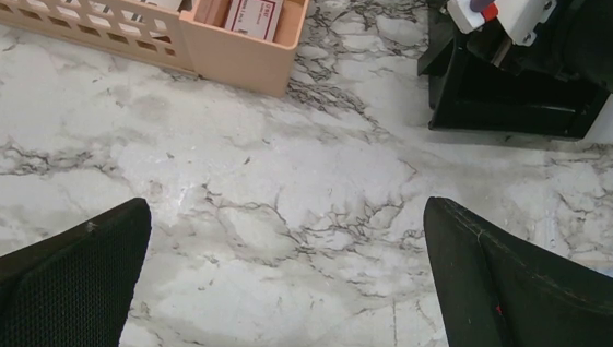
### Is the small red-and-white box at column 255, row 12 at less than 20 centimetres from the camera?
No.

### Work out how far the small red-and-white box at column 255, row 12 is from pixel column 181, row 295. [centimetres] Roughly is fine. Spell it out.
Twenty-one centimetres.

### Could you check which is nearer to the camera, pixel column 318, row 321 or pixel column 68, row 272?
Pixel column 68, row 272.

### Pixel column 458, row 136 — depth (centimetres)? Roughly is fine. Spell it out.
Thirty-seven centimetres.

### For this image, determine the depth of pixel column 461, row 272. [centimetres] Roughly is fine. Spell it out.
Twelve centimetres.

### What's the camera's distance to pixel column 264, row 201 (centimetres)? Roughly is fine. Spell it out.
Thirty-five centimetres.

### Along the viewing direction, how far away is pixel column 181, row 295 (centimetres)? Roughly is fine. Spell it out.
Thirty-three centimetres.

